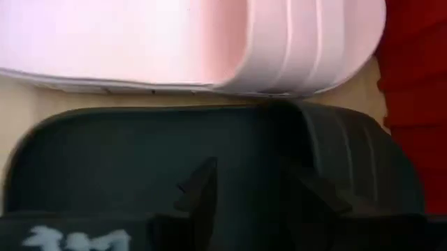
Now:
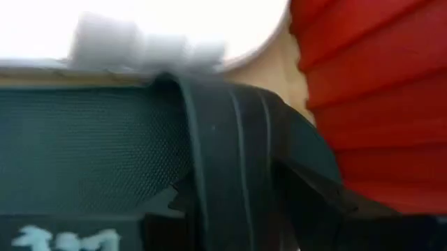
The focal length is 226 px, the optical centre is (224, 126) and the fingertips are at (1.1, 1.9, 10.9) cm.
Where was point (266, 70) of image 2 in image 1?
[353, 90]
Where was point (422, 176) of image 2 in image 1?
out of view
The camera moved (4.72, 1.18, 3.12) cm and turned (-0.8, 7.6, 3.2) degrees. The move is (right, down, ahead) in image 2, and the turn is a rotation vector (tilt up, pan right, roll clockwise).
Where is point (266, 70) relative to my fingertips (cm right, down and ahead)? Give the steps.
Match in image 1: (353, 90)
Lens distortion: small
Corrected for the turn = (353, 90) rotated by (0.8, -7.6, -3.2) degrees = (314, 83)
Parallax in x = 314 − 266 = 48 px
Pixels from centre = 314 − 224 = 90 px
Depth = (focal length × move right − pixels from centre × move ahead) / parallax = (226 × 4.72 − 90 × 3.12) / 48 = (1066.72 − 280.8) / 48 = 785.92 / 48 = 16.4 cm
Right of the camera = (x − centre x) × depth / focal length = (266 − 224) × 16.4 / 226 = 3.0 cm
Down from the camera = (y − centre y) × depth / focal length = (70 − 126) × 16.4 / 226 = -4.1 cm
From the fingertips = (right, down, depth) − fingertips = (3.0, -4.1, 16.4) − (1.1, 1.9, 10.9) = (1.9, -6.0, 5.5) cm
If I closed now, would that point be between the fingertips? no
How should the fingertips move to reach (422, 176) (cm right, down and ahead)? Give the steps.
Match in image 1: out of view, so can't triangulate
Depth ≈ 10.6 cm
Right of the camera = (x − centre x) × depth / focal length = (422 − 224) × 10.6 / 226 = 9.3 cm
Down from the camera = (y − centre y) × depth / focal length = (176 − 126) × 10.6 / 226 = 2.3 cm
From the fingertips = (right, down, depth) − fingertips = (9.3, 2.3, 10.6) − (1.1, 1.9, 10.9) = (8.2, 0.4, -0.3) cm
If I closed now, would that point be between the fingertips? no
